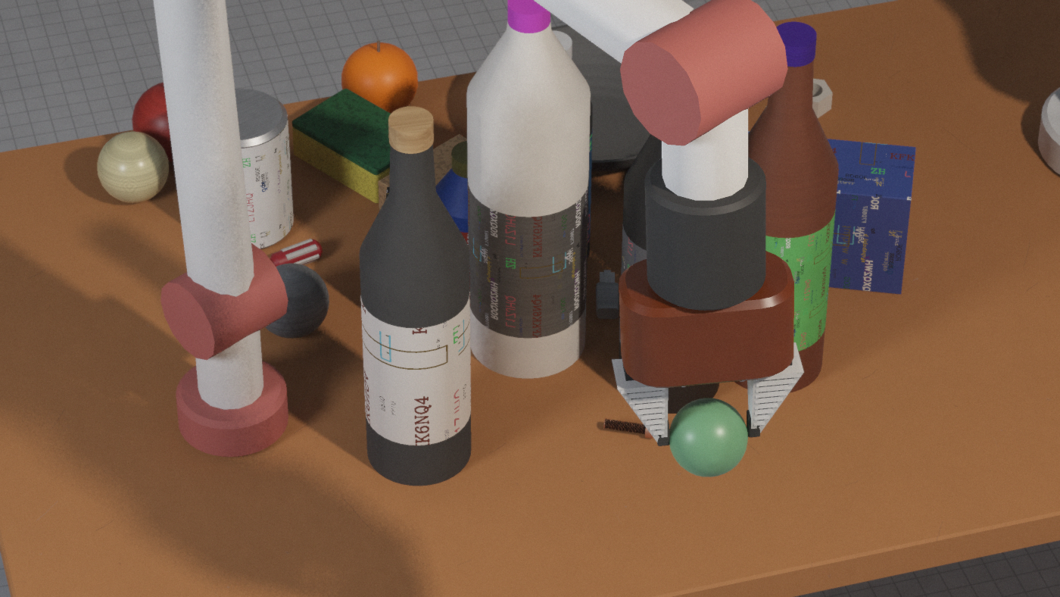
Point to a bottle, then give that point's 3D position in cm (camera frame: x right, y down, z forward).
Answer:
[528, 200], at (-0.1, -7.0, 224.3)

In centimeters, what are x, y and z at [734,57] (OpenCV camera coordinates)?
(10.9, -12.8, 167.4)

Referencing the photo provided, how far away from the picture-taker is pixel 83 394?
7.668ft

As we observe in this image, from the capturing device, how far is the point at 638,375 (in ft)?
5.877

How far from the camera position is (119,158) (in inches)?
97.40

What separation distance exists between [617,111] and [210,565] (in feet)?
1.978

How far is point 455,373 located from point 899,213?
15.35 inches

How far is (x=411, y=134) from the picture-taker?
208.7 cm

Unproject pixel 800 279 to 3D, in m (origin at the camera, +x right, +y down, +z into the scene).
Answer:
(0.196, -0.013, 2.271)

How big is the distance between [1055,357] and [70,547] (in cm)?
75.0

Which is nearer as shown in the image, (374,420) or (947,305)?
(374,420)

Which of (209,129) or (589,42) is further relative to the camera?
(589,42)

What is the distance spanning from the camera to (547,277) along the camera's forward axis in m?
2.292

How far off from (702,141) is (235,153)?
1.753 ft

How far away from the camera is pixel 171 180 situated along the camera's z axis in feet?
8.313

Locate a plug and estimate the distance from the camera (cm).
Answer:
(607, 296), 240.8 cm

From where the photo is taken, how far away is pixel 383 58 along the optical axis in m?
2.565

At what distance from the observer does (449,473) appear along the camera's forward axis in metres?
2.266

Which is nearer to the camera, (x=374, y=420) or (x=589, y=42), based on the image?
(x=374, y=420)
